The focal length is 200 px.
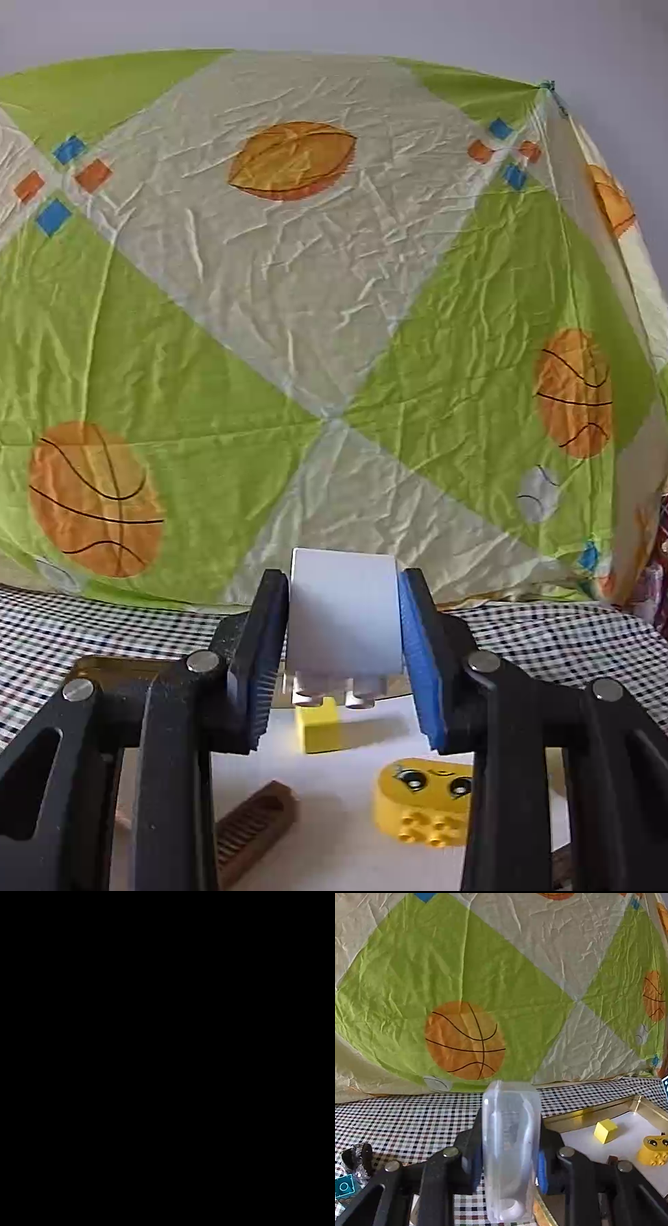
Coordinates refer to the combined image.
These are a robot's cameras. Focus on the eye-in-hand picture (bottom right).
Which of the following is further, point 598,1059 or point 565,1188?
point 598,1059

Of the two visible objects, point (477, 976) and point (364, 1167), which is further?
point (477, 976)

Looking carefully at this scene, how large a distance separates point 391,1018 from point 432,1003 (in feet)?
0.275

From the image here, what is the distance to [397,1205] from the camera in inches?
1.85

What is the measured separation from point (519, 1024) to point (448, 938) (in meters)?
0.217

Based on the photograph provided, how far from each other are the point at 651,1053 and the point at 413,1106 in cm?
68.7

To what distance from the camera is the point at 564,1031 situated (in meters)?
0.405

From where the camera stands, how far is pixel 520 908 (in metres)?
0.301

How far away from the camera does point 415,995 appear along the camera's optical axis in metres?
0.312

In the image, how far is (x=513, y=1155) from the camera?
0.073 m

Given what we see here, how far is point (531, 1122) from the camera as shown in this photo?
7.4 centimetres

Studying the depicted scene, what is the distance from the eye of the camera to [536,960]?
343 mm

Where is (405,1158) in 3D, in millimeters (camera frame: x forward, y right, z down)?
(242, -147, 149)

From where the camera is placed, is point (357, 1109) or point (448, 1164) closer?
point (448, 1164)

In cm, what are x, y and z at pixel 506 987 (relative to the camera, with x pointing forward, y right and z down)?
(34.8, 0.9, -13.5)

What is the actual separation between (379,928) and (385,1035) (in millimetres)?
213

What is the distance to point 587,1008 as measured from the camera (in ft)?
1.309
